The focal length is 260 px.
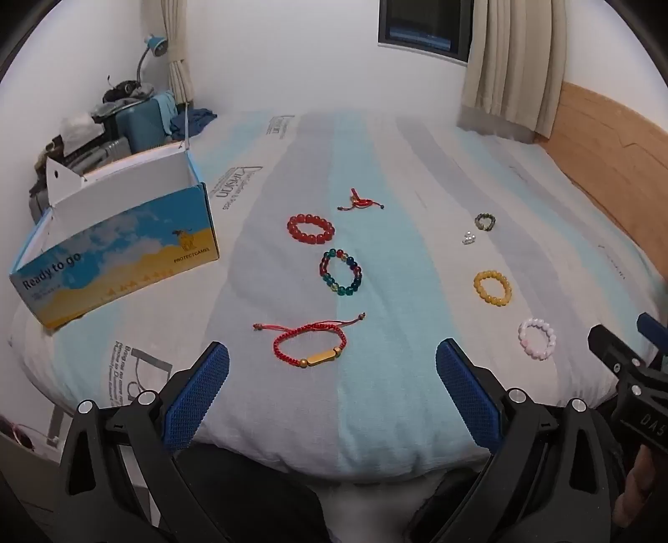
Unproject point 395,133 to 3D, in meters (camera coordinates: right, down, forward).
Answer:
(0.294, -0.656, 1.038)

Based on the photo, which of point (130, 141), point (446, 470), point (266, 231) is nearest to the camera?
point (446, 470)

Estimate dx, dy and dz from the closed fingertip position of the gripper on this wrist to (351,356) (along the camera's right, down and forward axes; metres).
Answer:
(0.020, 0.051, 0.129)

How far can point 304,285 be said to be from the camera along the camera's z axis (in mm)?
328

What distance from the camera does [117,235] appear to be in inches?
8.36

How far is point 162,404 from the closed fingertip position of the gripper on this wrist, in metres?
0.089

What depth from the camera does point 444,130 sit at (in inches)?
45.01

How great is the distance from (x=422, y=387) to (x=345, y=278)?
173mm

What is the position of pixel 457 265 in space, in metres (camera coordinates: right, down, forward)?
(0.204, -0.015, 0.383)

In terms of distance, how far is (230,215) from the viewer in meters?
0.452

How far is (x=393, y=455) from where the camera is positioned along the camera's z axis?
0.187 metres

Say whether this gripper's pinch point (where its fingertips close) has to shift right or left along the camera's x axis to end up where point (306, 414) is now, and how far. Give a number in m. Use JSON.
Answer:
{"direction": "left", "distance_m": 0.024}

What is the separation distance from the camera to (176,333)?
0.829 feet

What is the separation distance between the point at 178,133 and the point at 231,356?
117.8cm

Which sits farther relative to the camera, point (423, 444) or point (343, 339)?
point (343, 339)

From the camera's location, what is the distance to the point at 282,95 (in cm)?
104.2

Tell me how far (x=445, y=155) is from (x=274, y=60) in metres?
0.932

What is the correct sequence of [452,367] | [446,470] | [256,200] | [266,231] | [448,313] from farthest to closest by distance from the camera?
[256,200], [266,231], [448,313], [446,470], [452,367]

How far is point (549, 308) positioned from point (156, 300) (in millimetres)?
605

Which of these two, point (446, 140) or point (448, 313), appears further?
point (446, 140)

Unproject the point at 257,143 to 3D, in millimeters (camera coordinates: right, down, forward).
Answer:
(-284, -502, 861)

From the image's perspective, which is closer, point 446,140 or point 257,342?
point 257,342

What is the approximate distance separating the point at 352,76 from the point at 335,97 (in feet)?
0.483

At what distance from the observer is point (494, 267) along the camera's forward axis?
1.263 ft

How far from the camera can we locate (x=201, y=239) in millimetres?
289

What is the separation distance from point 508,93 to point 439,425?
1543 millimetres

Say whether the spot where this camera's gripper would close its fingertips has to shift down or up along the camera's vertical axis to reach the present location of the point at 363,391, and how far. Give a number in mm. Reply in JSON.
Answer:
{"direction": "down", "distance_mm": 80}
